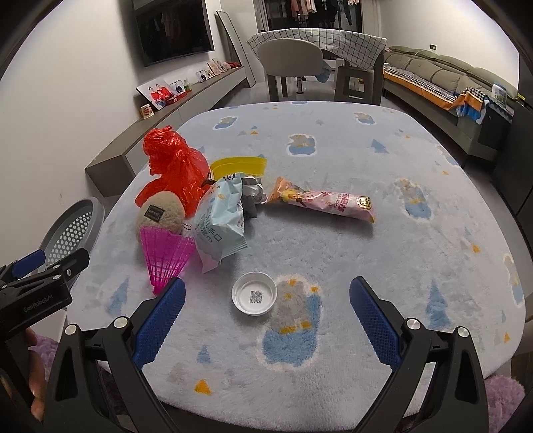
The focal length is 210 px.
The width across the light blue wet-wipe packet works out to 52 mm.
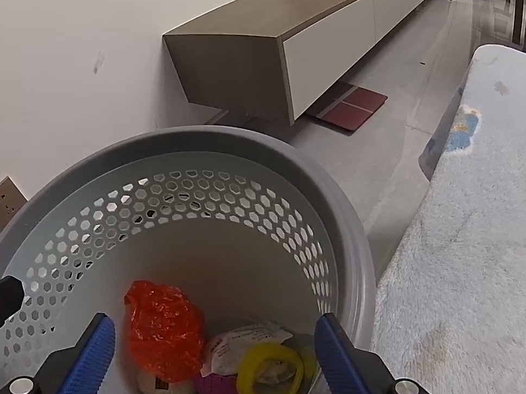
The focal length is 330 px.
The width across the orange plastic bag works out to 76 mm.
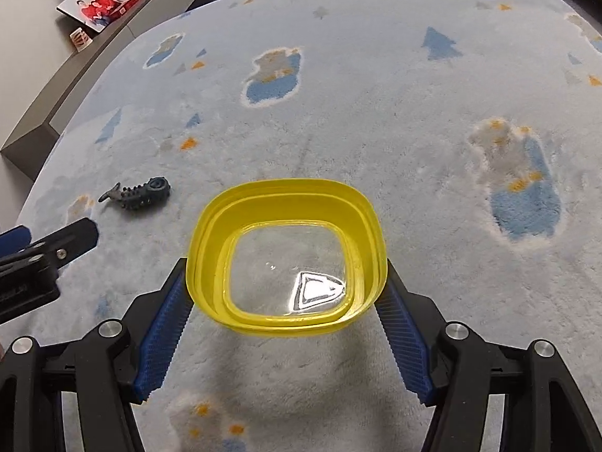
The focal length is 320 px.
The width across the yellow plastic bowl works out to 72 mm.
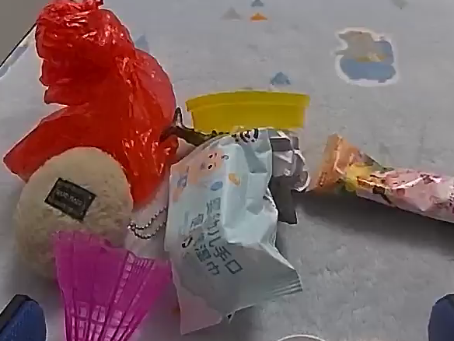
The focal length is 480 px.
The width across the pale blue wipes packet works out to 54 mm.
